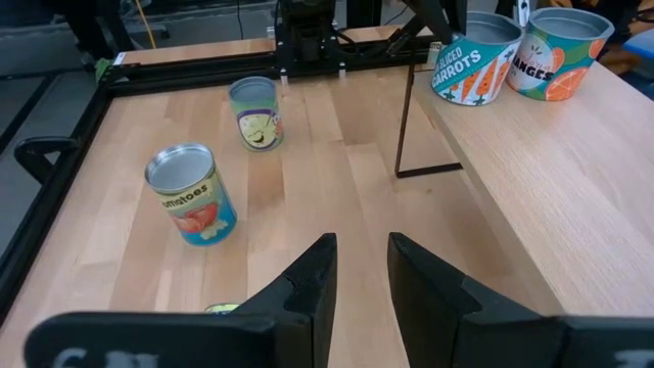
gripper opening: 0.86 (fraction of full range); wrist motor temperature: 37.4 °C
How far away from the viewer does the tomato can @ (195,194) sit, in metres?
0.327
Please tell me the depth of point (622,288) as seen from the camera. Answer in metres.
0.189
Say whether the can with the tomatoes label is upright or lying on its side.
Upright
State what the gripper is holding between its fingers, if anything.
The gripper isn't holding anything; the space between its fingers is empty.
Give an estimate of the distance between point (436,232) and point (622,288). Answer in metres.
0.208
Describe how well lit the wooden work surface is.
The wooden work surface is brightly and fairly evenly lit.
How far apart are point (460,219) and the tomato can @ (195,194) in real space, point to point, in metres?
0.305
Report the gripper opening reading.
The gripper opening reads 0.86 of its full range.
